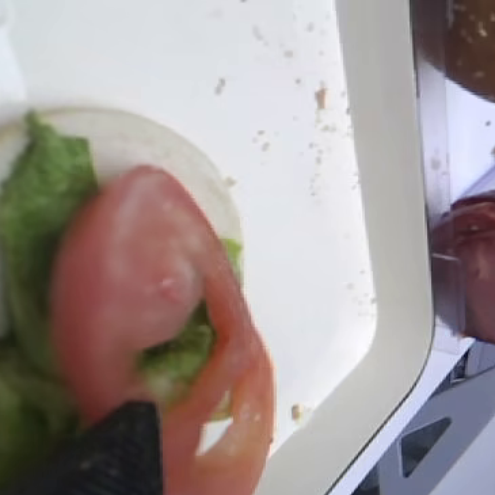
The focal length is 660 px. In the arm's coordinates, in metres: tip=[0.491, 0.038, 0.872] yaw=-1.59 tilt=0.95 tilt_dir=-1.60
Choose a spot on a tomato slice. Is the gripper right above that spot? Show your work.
Tomato slice: pixel (148, 312)
Going straight down, the gripper lands at: (161, 374)
Gap right in the picture ≈ -0.002 m
Gap up in the picture ≈ 0.015 m
Picture right, in the arm's axes = (cos(yaw), sin(yaw)) = (cos(-1.59), sin(-1.59)) = (-0.019, -1.000)
Picture up, in the arm's axes = (-sin(yaw), cos(yaw)) = (1.000, -0.019)
Move = gap right × picture right + gap up × picture up = -0.002 × (-0.019, -1.000) + 0.015 × (1.000, -0.019) = (0.015, 0.002) m
Target = tip + move = (0.491, 0.038) + (0.015, 0.002) = (0.506, 0.040) m
Distance to move = √(0.015² + 0.002²) = 0.015 m
Lined up (within 0.02 m)? 0.015 < 0.02, so yes
